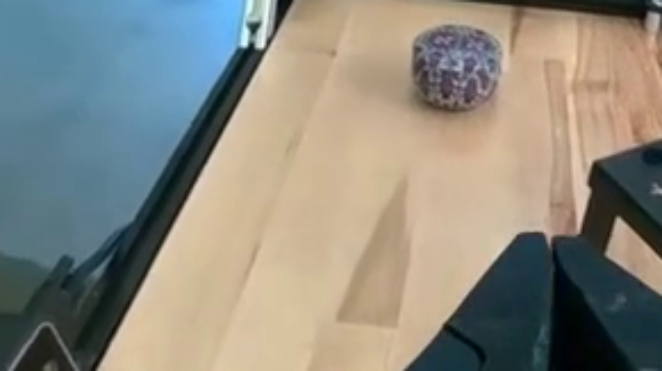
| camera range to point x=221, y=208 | 0.451 m |
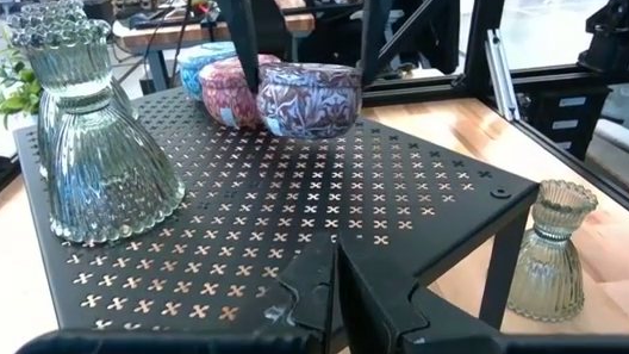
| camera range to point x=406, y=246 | 0.169 m |
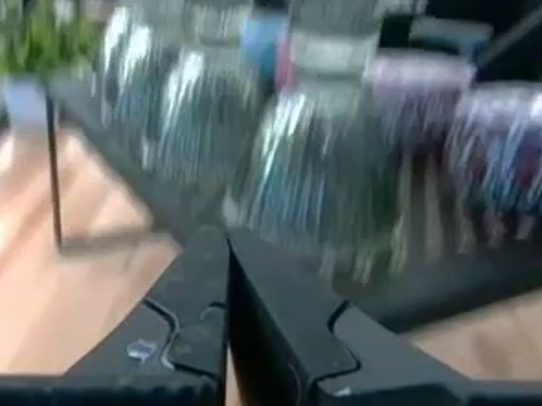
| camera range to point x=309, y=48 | 0.210 m |
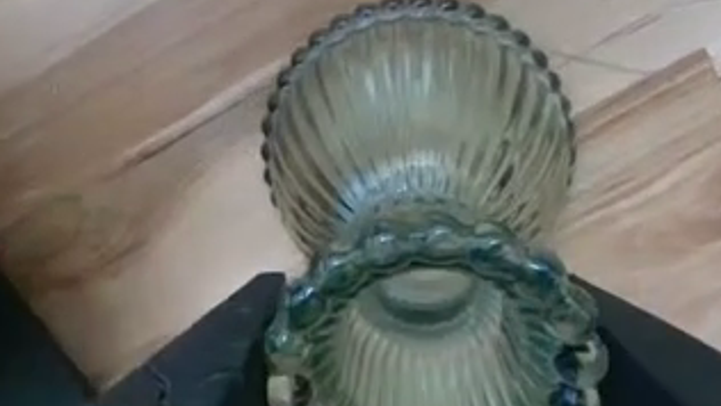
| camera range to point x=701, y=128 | 0.173 m |
